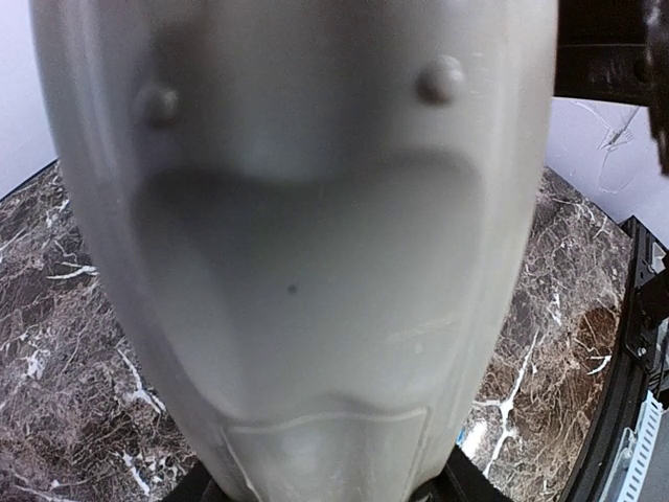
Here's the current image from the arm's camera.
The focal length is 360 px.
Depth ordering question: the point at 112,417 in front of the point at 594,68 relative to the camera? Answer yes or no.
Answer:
no
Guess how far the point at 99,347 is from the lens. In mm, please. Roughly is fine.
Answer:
273 mm
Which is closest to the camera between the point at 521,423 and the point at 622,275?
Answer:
the point at 521,423
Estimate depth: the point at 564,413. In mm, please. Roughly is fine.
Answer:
293 mm
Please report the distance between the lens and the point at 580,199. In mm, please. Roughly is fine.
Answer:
489 mm
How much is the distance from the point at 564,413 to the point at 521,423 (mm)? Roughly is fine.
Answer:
63 mm
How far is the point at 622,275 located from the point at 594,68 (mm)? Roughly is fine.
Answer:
498 mm
